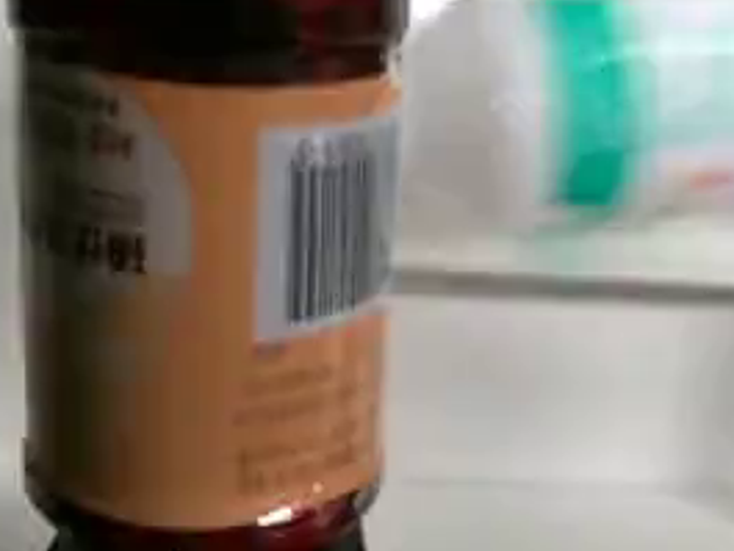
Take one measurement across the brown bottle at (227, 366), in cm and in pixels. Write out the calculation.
Actual size: about 4.0 cm
Edge pixels: (29, 366), (380, 366)
Size in pixels = 380 - 29 = 351 px
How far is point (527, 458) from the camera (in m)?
0.26
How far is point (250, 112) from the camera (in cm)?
10.6
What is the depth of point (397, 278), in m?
0.24
